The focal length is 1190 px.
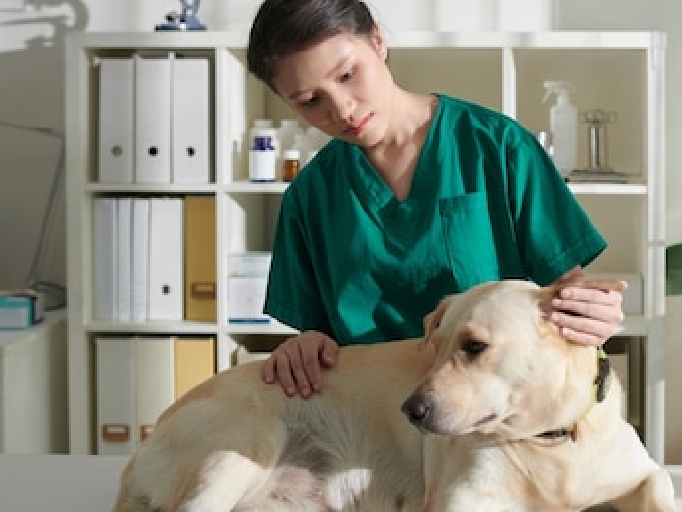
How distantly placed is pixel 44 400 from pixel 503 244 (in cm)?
188

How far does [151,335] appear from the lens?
10.7 ft

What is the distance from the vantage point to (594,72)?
133 inches

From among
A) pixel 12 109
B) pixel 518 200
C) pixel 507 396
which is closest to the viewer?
pixel 507 396

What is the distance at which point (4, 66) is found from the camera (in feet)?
11.9

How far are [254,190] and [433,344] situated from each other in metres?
1.86

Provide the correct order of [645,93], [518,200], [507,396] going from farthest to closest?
1. [645,93]
2. [518,200]
3. [507,396]

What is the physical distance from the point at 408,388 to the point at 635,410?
79.8 inches

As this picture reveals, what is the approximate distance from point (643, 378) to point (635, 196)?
505 mm

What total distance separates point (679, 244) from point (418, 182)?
1.64 m

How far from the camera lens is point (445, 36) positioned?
3039 mm

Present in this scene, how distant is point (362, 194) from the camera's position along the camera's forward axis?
172cm

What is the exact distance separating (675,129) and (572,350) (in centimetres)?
226

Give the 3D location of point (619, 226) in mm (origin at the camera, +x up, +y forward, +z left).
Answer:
(86, 3398, -806)

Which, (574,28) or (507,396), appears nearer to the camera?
(507,396)

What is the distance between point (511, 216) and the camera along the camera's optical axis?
5.66 ft

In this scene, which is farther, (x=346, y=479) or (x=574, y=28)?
(x=574, y=28)

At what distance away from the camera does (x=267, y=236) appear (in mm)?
3547

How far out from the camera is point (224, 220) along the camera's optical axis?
3145 millimetres

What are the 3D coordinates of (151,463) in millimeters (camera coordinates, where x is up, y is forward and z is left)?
(-235, 1373, 214)

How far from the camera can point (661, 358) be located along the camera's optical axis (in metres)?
3.00

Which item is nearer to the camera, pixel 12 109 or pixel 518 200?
pixel 518 200

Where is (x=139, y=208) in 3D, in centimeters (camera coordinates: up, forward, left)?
(13, 320, 53)
